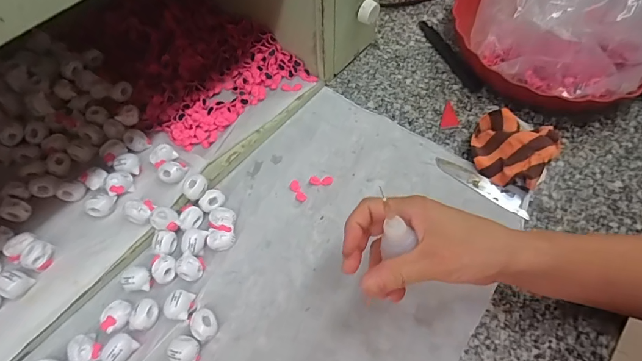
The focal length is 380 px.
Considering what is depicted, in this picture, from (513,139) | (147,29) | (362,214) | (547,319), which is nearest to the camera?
(362,214)

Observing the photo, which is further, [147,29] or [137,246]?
[147,29]

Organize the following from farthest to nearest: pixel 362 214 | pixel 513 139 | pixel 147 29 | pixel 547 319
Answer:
pixel 147 29 > pixel 513 139 > pixel 547 319 > pixel 362 214

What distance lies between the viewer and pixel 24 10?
18.2 cm

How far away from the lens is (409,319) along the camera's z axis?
33.4cm

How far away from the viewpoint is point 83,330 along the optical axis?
1.088 feet

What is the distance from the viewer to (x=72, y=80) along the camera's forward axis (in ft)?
1.422

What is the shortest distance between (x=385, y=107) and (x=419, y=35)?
0.139 metres

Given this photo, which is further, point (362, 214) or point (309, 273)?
point (309, 273)

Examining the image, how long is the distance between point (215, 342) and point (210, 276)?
0.059 m

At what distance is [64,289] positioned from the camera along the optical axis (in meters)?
0.337

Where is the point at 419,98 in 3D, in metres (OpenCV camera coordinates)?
(0.121, -0.100, 0.465)

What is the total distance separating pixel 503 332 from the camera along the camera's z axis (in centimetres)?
32.9

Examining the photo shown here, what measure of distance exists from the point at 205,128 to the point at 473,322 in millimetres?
328

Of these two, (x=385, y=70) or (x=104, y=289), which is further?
(x=385, y=70)

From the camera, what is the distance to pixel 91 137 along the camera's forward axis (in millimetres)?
403

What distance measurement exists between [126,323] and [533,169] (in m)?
0.407

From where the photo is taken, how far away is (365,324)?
0.333 metres

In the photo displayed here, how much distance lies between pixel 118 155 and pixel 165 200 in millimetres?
70

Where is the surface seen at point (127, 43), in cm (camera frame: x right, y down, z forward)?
(-23.6, -16.7, 46.3)

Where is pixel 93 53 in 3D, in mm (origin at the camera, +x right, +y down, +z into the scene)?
(-271, -151, 452)

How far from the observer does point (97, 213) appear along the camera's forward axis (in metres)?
0.359

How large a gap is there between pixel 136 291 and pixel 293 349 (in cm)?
15.2
